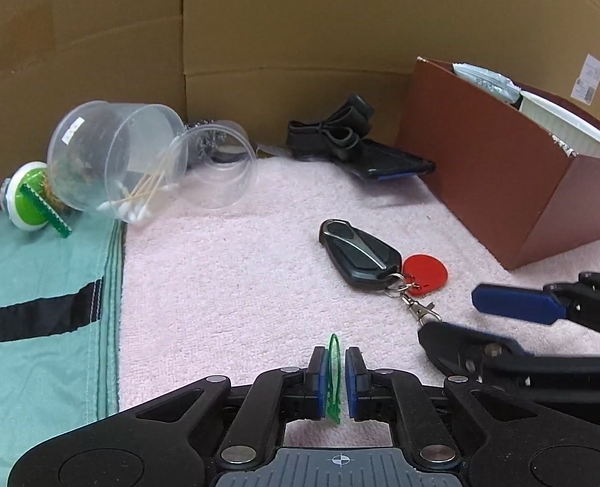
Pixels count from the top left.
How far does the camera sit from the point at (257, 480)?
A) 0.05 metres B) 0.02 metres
A

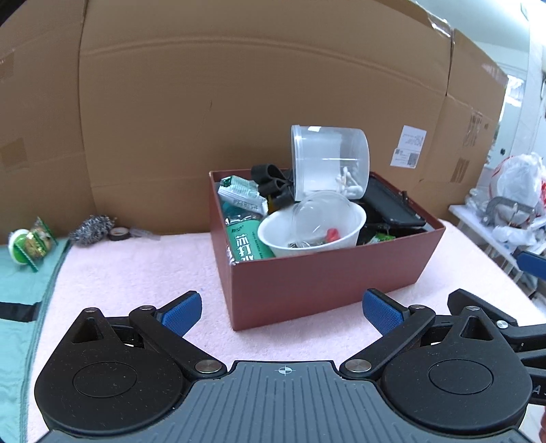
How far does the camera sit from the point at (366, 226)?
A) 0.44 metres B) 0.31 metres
B

